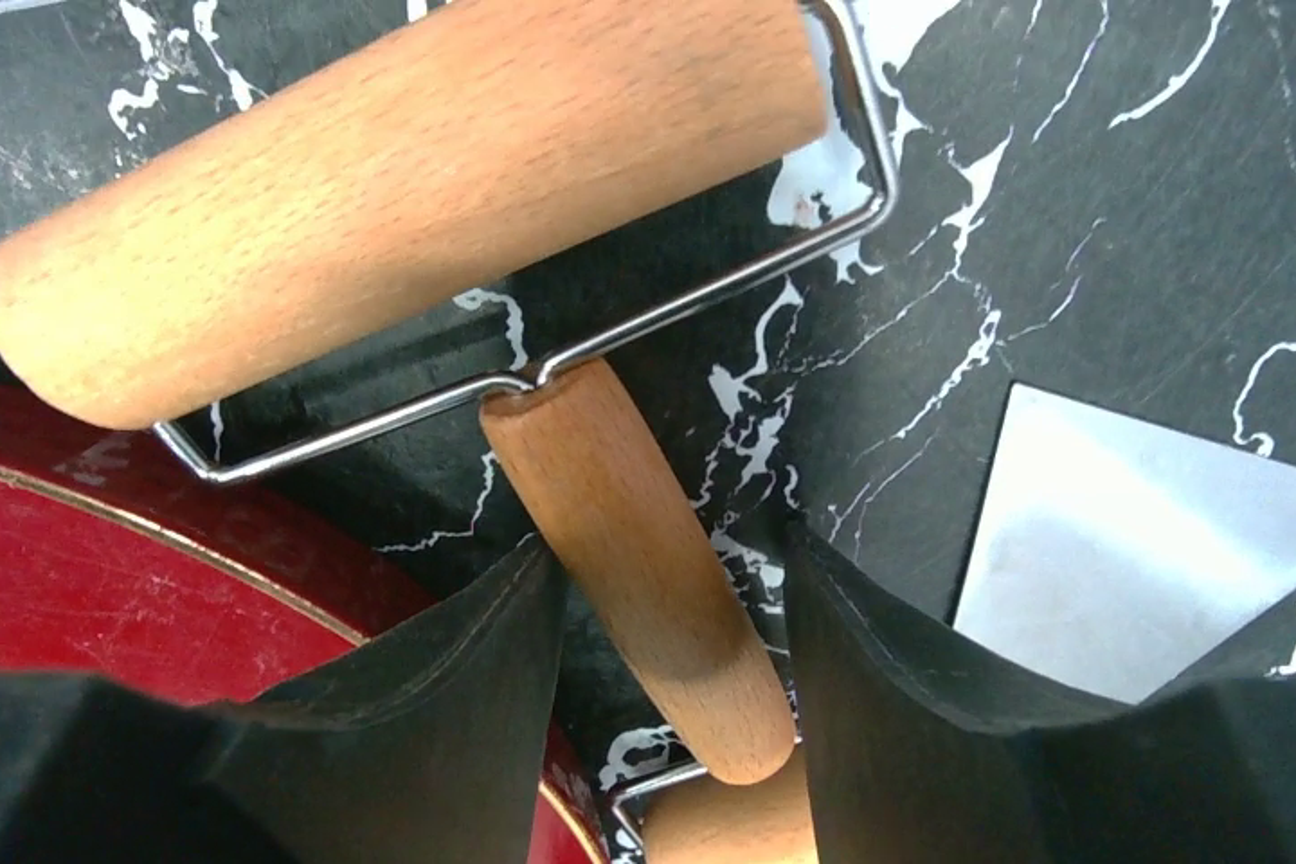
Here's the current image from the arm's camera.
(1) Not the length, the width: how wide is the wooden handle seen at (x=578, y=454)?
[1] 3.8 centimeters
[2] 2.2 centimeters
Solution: 2
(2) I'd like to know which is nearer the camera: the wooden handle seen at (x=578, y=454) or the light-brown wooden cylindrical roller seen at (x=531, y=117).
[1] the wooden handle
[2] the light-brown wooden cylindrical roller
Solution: 2
